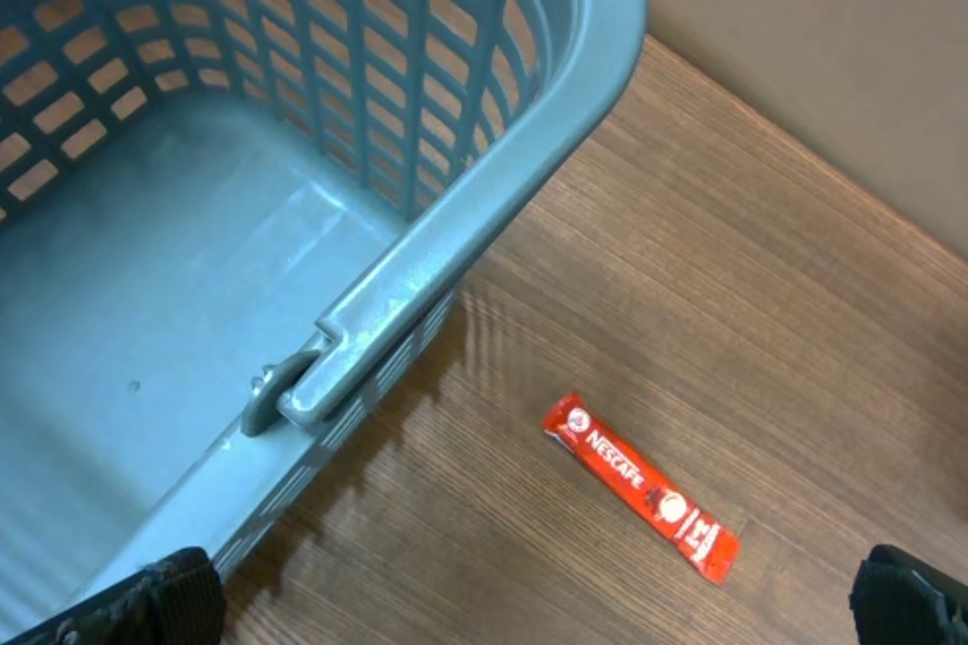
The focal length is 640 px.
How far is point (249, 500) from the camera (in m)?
0.134
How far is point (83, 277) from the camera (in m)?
0.376
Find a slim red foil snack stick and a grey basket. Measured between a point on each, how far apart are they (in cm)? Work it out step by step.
Slim red foil snack stick: at (704, 541), depth ≈ 41.7 cm
Grey basket: at (148, 225), depth ≈ 38.9 cm
Difference in the image plane ≈ 40.1 cm
Depth difference = 41.7 - 38.9 = 2.8 cm
Total distance = √(difference in the image plane² + depth difference²) = √(40.1² + 2.8²) = 40.2 cm
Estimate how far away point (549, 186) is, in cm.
47.5
